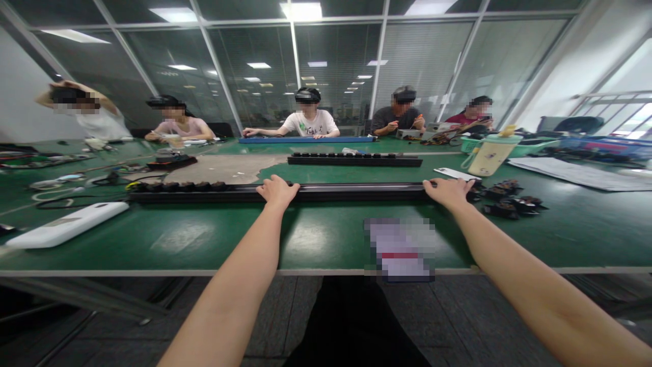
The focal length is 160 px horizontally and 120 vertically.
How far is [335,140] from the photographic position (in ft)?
4.217

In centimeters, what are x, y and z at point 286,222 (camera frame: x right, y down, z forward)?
(-9.8, 10.4, 37.0)

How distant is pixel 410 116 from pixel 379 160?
1330 millimetres

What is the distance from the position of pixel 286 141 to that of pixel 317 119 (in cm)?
56.7

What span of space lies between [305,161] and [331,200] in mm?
411

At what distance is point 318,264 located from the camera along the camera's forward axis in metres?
0.260

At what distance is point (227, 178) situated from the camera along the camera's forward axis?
61.0 centimetres

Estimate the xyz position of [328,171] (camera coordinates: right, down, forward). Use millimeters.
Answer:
(-1, -96, 670)

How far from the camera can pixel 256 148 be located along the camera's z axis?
1376 mm

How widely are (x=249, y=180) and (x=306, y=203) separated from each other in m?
0.303

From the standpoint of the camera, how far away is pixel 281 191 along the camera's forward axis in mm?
360

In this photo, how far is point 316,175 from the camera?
0.638 meters

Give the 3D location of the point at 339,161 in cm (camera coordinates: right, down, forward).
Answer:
(5.4, -17.4, 75.3)

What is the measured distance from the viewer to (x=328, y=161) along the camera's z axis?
0.761 m

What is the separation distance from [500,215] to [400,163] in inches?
17.28

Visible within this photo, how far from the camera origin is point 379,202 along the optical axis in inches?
17.04

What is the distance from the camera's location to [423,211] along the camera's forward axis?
393mm
